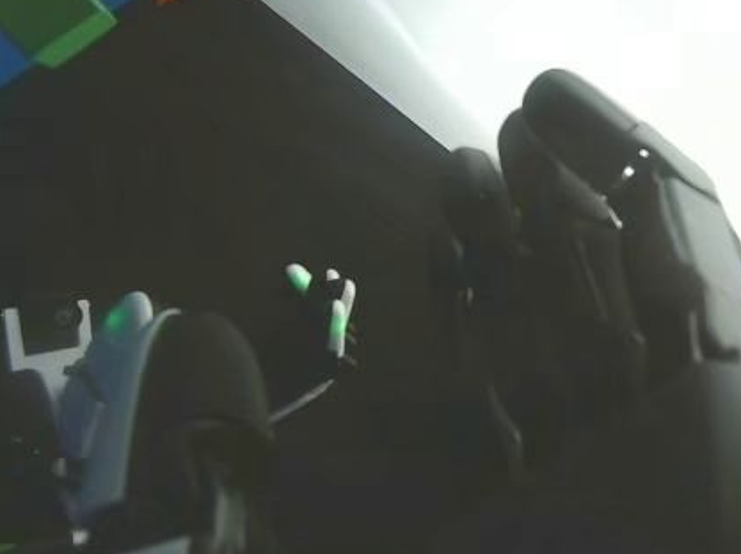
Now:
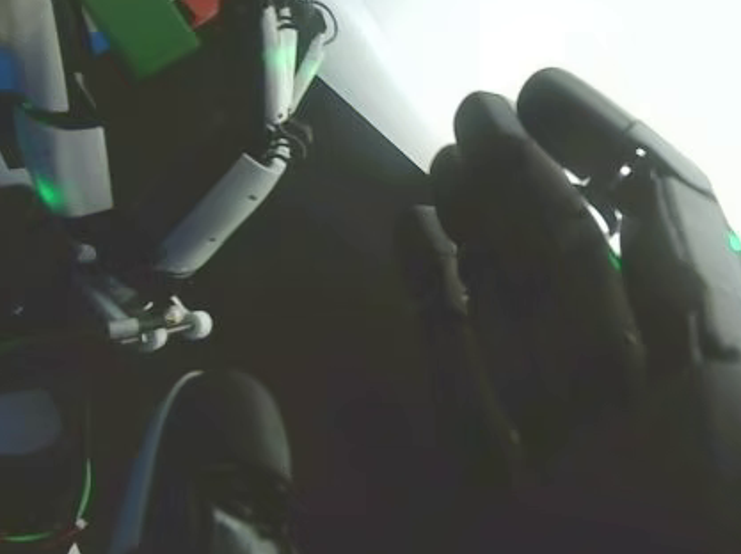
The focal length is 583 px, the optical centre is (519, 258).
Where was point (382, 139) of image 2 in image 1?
[393, 110]
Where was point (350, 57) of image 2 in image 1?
[350, 22]
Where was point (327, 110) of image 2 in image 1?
[332, 83]
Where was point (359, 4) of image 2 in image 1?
out of view
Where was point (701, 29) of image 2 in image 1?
out of view
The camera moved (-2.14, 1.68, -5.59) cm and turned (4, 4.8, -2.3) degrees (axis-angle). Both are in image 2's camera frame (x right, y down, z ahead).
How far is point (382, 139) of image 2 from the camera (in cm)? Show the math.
Match in image 1: (393, 110)
Lens distortion: small
Without the rotation = (393, 110) rotated by (-4, -4.8, 2.3) degrees = (349, 144)
Disparity in x = 349 - 382 = -33 px
Pixels from centre = 349 - 519 = -170 px
Depth = (focal length * move right - pixels from centre * move ahead) / disparity = (583 * (-2.14) - (-170) * (-5.59)) / (-33) = (-1247.62 - 950.3) / (-33) = -2197.92 / (-33) = 66.6 cm
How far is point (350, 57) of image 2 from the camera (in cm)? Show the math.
Match in image 1: (350, 22)
Lens distortion: small
Without the rotation = (350, 22) rotated by (-4, -4.8, 2.3) degrees = (310, 55)
Disparity in x = 310 - 350 = -40 px
Pixels from centre = 310 - 519 = -209 px
Depth = (focal length * move right - pixels from centre * move ahead) / disparity = (583 * (-2.14) - (-209) * (-5.59)) / (-40) = (-1247.62 - 1168.31) / (-40) = -2415.93 / (-40) = 60.4 cm
